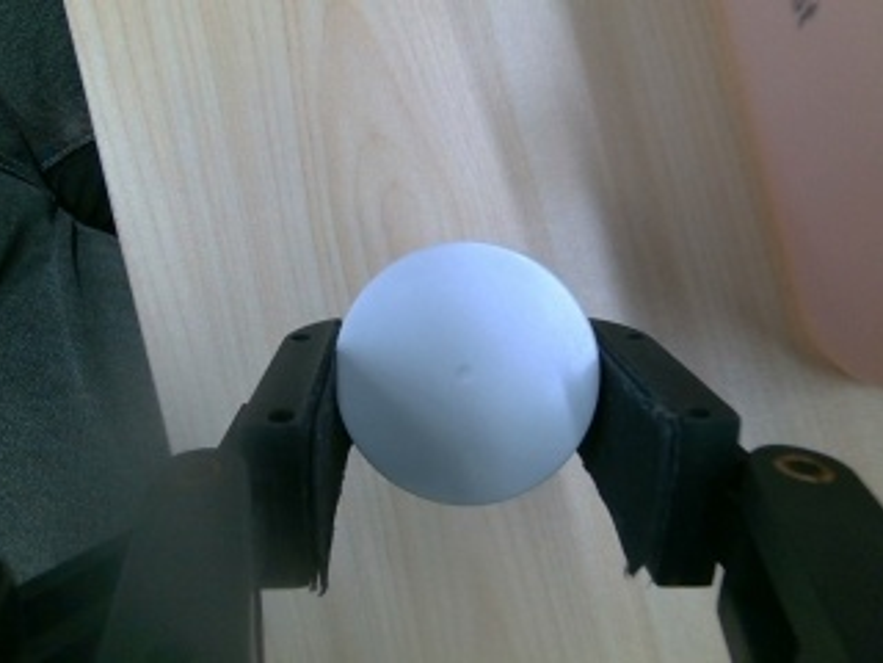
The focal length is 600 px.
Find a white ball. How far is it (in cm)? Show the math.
Position in the image: (464, 374)
Opposite edges: (373, 465), (559, 279)
Apparent size = √((559 − 373)² + (465 − 279)²) = 263 px
Real size ≈ 3.8 cm
Depth = focal length × real size / apparent size = 600 × 3.8 / 263 = 8.7 cm
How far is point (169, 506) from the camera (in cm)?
6.3
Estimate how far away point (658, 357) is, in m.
0.087
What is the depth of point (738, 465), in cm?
7.1
